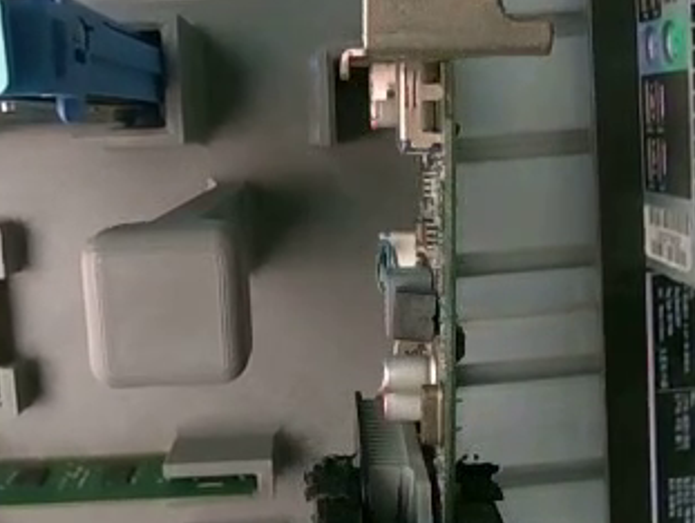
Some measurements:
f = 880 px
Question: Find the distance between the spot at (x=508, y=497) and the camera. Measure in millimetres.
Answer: 321

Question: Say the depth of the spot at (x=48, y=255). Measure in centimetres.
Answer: 29.7

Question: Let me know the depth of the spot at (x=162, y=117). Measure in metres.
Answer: 0.259

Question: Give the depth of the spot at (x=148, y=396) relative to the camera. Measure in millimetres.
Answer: 305

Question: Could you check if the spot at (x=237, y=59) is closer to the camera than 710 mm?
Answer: yep

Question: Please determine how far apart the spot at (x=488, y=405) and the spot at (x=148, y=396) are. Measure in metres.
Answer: 0.119

